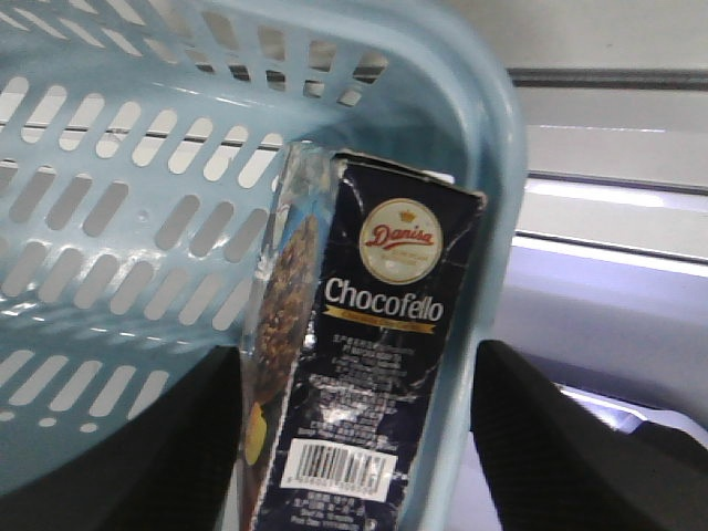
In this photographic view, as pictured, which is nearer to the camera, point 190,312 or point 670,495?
point 670,495

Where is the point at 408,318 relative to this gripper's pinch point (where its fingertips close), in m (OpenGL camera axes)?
(0.013, 0.012, -0.018)

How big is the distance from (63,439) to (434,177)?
19.2 centimetres

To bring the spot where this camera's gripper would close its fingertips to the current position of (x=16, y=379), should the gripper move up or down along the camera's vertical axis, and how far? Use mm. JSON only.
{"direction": "down", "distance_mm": 31}

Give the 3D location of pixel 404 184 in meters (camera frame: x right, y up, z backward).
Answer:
(0.012, 0.015, -0.132)

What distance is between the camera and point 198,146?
0.28m

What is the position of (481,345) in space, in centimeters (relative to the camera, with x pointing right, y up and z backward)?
(2.6, -2.0, -11.5)

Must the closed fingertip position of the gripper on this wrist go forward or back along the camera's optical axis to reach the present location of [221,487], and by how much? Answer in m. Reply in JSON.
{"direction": "back", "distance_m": 0.019}

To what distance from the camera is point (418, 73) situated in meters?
0.16

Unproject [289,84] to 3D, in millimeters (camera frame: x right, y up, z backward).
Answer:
(-29, 71, -239)

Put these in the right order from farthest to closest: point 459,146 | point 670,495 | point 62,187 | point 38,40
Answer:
point 62,187
point 38,40
point 459,146
point 670,495

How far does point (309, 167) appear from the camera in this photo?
174mm

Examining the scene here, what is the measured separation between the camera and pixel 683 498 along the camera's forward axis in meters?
0.06

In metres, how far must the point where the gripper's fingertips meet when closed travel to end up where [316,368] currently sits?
0.02

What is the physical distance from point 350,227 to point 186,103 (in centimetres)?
17.6

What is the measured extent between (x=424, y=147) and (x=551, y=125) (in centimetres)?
7.7

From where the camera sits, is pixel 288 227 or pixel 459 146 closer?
pixel 459 146

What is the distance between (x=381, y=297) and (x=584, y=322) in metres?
0.91

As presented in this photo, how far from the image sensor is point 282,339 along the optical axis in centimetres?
15.1

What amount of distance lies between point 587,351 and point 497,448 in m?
0.94

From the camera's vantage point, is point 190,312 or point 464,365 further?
point 190,312

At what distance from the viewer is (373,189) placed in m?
0.13

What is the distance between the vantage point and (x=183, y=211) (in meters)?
0.28

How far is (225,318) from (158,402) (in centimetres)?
20.9

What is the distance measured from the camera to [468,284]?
0.15 m

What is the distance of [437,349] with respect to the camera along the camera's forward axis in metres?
0.14

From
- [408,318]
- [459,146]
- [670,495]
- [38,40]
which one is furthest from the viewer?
[38,40]
